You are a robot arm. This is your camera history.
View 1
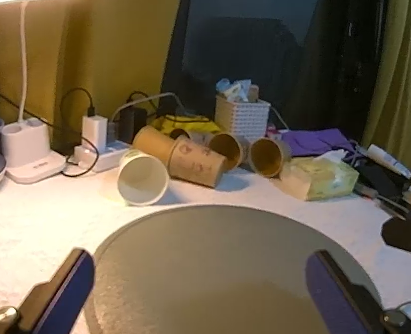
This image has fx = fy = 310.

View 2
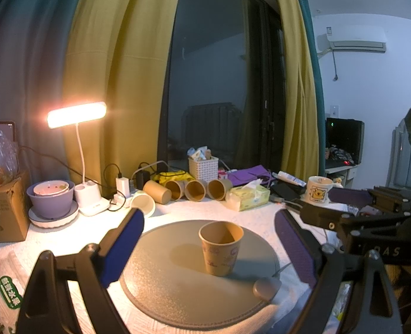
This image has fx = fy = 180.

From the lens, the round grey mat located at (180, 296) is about twenty-three centimetres away.
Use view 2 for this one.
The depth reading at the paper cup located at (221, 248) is twenty-five centimetres.
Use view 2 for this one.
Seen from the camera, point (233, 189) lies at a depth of fifty-eight centimetres.
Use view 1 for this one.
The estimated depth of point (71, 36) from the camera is forty-seven centimetres.
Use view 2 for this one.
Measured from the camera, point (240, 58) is one hundred eight centimetres away.
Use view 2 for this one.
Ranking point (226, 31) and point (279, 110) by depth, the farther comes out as point (279, 110).
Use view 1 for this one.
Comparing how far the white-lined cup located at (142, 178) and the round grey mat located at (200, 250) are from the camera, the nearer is the round grey mat.
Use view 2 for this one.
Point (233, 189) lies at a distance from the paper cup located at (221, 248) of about thirty-four centimetres.
